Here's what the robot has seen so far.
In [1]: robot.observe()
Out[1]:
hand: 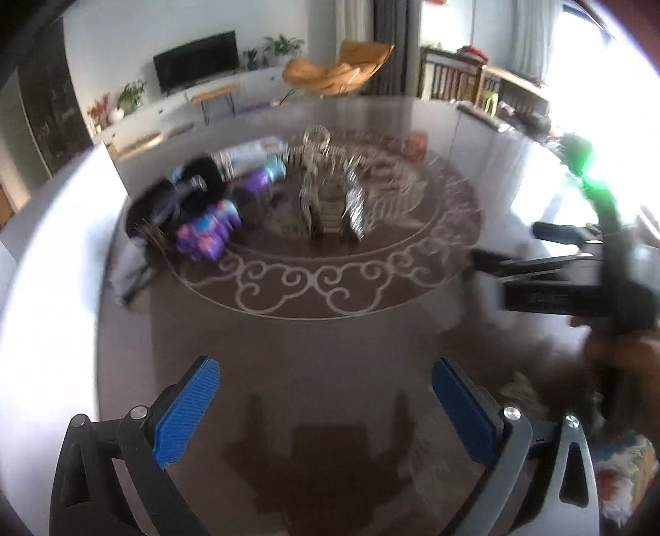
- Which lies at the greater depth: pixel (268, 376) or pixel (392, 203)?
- That would be pixel (392, 203).
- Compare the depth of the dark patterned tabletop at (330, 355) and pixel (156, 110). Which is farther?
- pixel (156, 110)
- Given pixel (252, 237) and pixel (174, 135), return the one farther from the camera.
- Pixel (174, 135), it's more distant.
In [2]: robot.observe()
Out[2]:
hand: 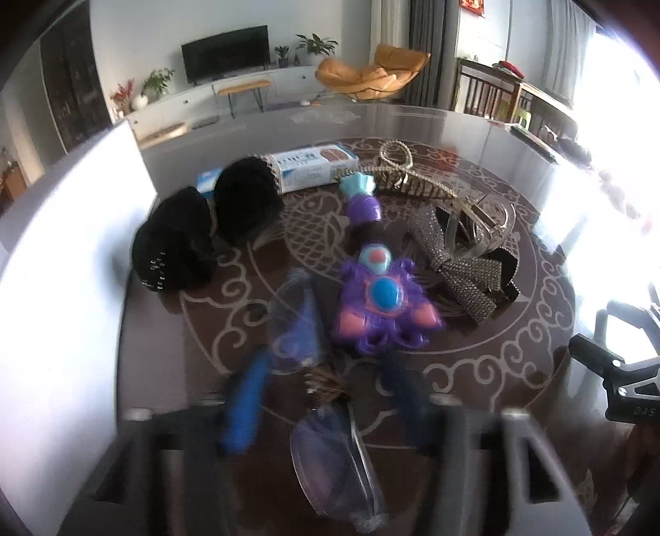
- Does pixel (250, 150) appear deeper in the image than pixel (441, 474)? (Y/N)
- Y
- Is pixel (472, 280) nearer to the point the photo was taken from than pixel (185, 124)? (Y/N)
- Y
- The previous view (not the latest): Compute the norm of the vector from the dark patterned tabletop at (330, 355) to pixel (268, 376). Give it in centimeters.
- It's about 4.2 cm.
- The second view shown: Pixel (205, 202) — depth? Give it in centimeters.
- About 14.7 cm.
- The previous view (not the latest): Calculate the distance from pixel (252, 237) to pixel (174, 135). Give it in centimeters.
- That's roughly 260.1 cm.
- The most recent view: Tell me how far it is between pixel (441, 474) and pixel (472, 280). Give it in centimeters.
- About 11.7 cm.
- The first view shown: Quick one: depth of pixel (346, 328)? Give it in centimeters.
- Depth: 16.8 cm.
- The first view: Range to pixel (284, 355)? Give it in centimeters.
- I'd estimate 15.9 cm.
